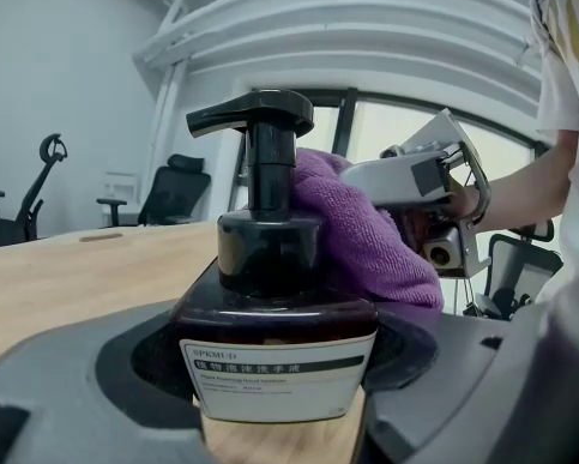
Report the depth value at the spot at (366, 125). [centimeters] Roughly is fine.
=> It's roughly 122cm from the lens.
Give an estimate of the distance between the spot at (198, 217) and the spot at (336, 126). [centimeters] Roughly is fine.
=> I'd say 138cm.
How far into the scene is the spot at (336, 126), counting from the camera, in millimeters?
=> 1242mm or so.
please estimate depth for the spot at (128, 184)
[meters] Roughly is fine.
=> 1.45m, roughly.
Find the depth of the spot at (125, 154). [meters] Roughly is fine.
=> Roughly 1.30m from the viewpoint.
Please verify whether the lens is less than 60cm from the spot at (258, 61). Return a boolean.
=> False
